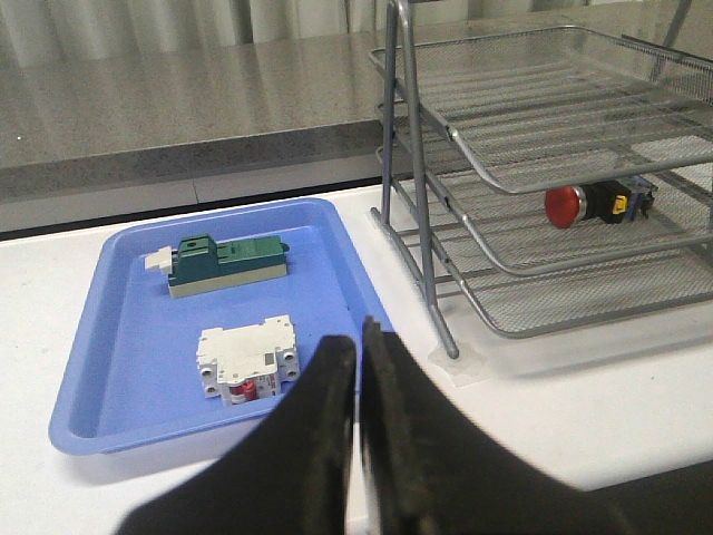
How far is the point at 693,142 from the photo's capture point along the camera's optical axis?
1.425 feet

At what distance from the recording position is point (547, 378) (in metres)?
0.433

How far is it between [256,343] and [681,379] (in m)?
0.324

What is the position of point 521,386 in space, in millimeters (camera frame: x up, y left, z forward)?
(-112, -128, 429)

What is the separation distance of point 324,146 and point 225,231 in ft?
0.574

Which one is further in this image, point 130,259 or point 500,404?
point 130,259

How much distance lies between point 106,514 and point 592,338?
0.390 metres

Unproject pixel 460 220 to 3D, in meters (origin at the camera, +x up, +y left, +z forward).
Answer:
(0.017, -0.076, 0.400)

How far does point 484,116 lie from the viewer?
1.649 ft

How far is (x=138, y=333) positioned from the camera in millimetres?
512

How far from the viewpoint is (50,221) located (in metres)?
0.701

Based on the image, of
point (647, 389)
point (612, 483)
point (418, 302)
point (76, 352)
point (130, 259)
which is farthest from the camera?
point (130, 259)

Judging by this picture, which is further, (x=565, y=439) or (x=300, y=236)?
(x=300, y=236)

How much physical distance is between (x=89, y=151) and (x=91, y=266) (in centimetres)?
15.3

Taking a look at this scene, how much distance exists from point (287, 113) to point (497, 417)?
0.514 m

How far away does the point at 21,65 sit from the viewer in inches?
45.21

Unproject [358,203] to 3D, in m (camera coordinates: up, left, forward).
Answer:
(0.052, -0.001, 0.718)

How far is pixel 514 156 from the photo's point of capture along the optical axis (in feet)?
1.362

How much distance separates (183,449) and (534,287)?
0.334m

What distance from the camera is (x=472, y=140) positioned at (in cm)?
44.7

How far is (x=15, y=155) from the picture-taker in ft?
2.235

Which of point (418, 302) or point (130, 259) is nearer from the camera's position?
point (418, 302)

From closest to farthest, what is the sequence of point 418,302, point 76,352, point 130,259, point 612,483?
point 612,483
point 76,352
point 418,302
point 130,259
